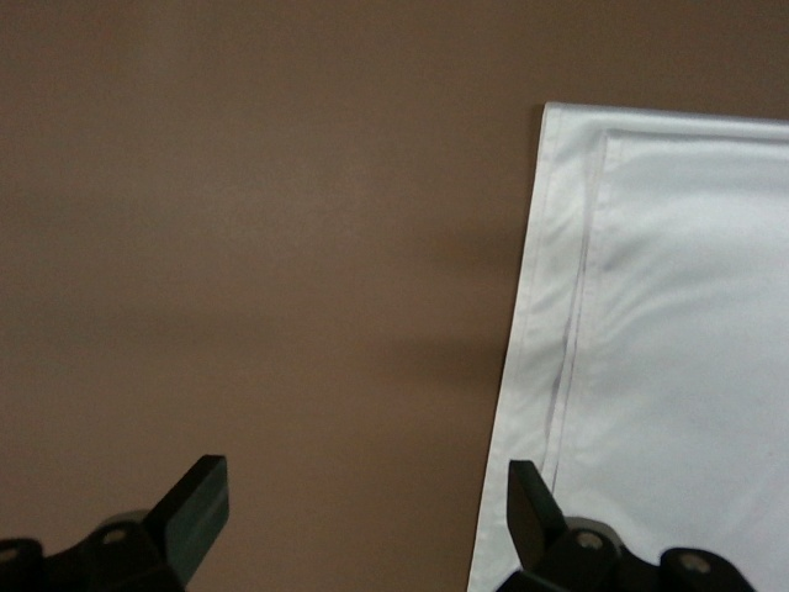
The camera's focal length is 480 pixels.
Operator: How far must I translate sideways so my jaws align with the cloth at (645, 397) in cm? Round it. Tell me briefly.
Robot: About 20 centimeters to the right.
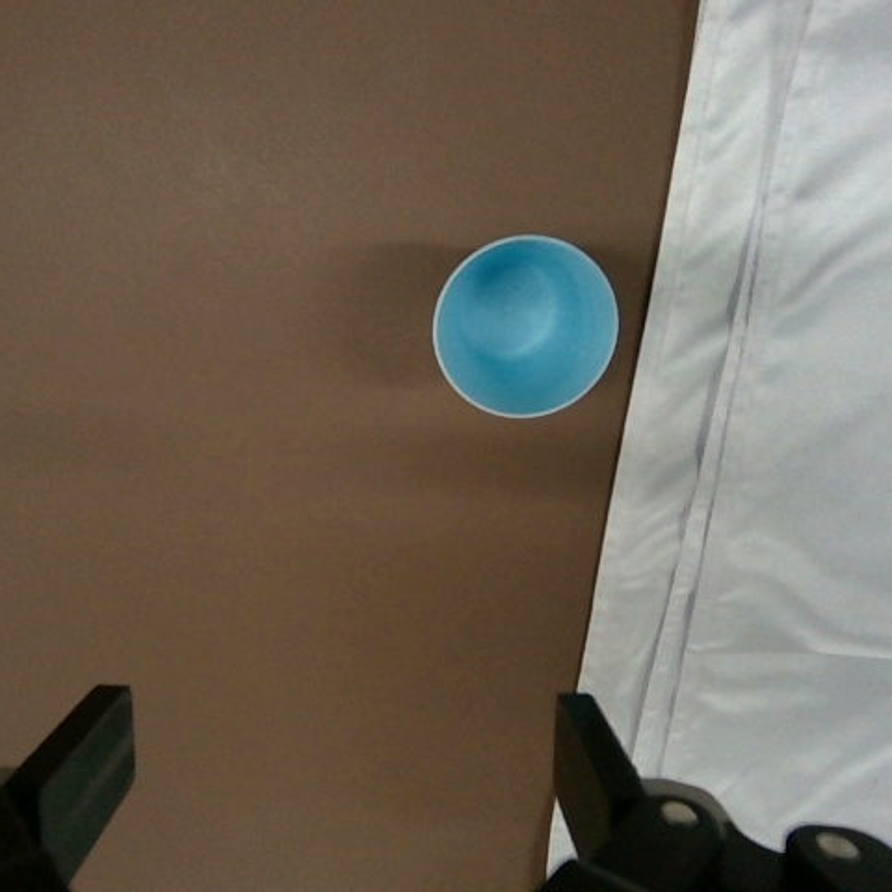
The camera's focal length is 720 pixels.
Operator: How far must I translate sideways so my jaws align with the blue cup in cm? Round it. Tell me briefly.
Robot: About 8 centimeters to the right.
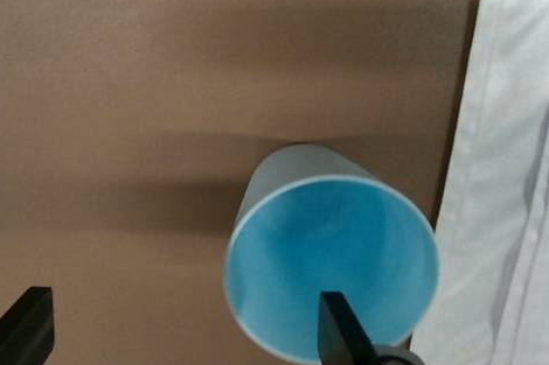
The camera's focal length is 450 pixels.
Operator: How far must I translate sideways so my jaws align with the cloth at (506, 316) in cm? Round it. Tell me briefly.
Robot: About 17 centimeters to the right.
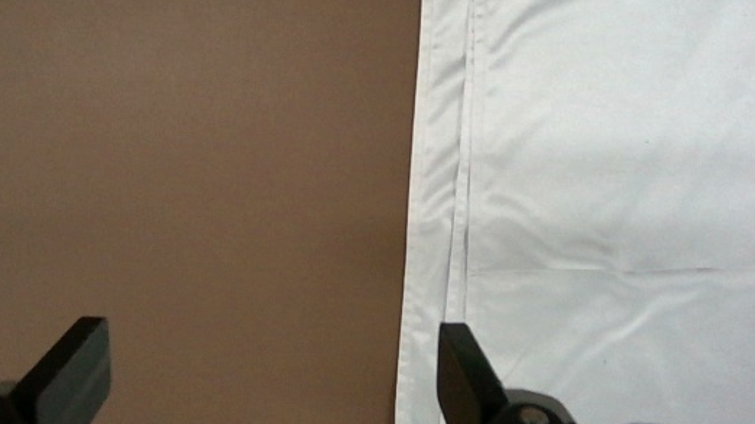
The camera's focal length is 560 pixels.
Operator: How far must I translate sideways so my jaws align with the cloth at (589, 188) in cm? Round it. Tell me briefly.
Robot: About 27 centimeters to the right.
